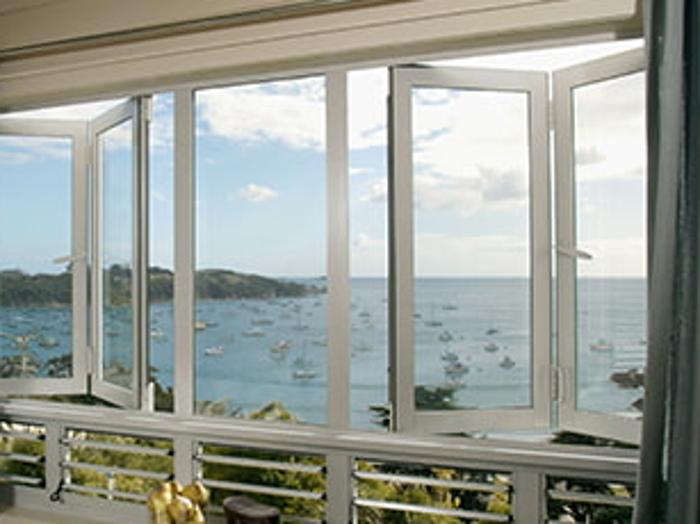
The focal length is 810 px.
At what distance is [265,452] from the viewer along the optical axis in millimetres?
2808

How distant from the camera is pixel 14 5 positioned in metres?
3.02

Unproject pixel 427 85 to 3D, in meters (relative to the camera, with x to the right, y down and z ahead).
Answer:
(0.22, -0.54, 2.66)

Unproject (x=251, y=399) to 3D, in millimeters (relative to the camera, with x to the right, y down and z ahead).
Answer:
(-351, 491, 2844)

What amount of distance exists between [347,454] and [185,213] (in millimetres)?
1035

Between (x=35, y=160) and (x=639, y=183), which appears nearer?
(x=639, y=183)

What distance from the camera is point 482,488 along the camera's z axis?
8.30 feet

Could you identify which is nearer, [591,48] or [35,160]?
[591,48]

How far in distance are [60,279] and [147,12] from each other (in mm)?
1071

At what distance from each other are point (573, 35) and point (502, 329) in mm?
847

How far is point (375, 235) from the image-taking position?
2.72 metres

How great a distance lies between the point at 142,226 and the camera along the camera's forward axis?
3.02m

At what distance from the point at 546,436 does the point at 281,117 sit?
1.36 metres

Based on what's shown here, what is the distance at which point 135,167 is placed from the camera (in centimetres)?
302

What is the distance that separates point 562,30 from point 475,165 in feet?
1.41

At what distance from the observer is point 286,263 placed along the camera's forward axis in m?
2.84

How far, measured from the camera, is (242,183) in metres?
2.90

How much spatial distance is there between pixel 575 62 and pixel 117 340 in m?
1.83

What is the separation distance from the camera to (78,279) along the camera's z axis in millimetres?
3082

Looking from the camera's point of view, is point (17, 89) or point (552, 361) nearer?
point (552, 361)

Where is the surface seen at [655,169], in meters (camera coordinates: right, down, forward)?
(0.75, -0.22, 2.26)
